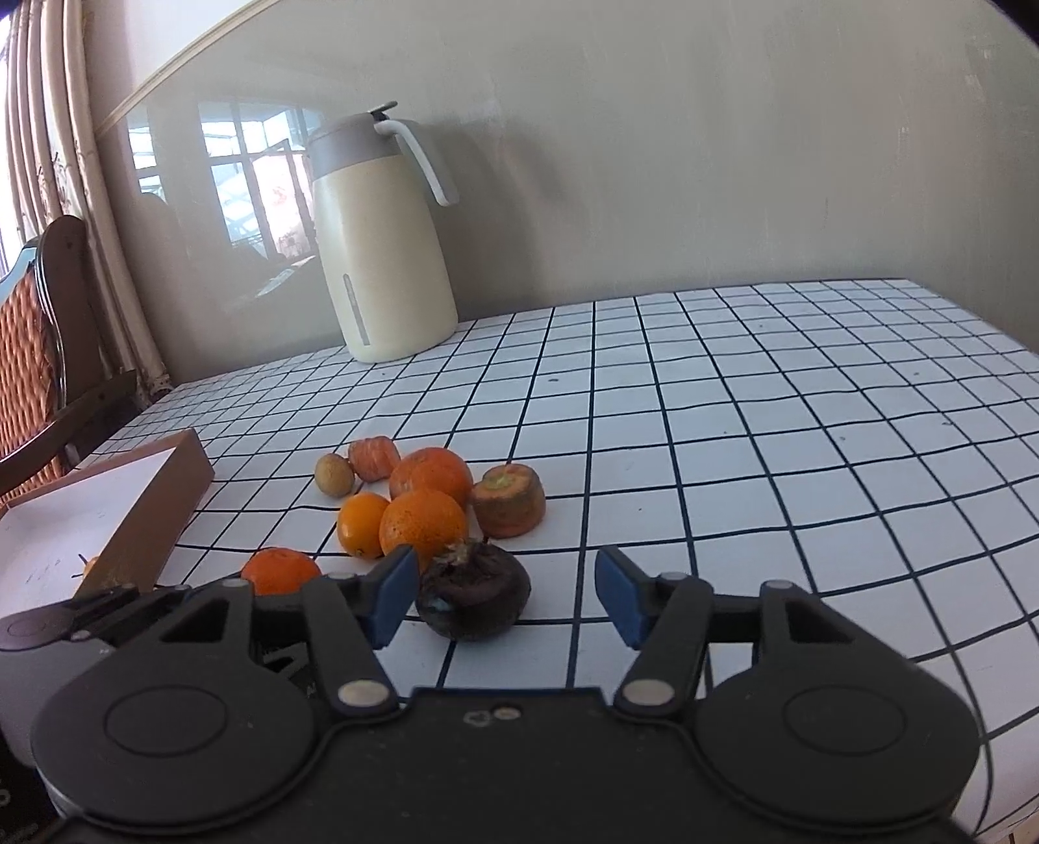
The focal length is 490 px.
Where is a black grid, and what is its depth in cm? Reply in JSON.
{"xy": [838, 437], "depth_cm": 23.1}
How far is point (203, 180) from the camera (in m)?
0.569
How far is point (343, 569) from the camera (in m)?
0.233
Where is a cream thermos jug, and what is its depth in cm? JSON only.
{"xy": [376, 235], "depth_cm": 45.1}
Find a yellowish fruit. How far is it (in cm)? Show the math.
Location: (333, 476)
Edges: (334, 452), (334, 497)
Size in pixels = 497 - 452 = 45 px
Real size: about 2.8 cm
Depth = focal length * real size / size in pixels = 490 * 2.8 / 45 = 30.5 cm
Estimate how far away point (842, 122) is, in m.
0.392
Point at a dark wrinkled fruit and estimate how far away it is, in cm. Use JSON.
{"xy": [474, 590], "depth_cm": 17.3}
